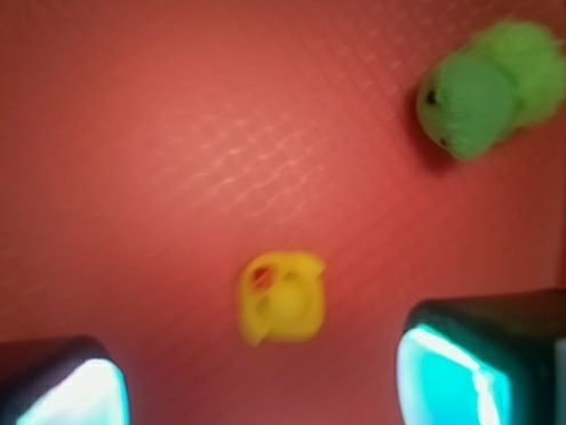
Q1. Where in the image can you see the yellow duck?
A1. (x=281, y=297)

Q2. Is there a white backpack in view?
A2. No.

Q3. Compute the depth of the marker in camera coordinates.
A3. No marker in view, so I can't say.

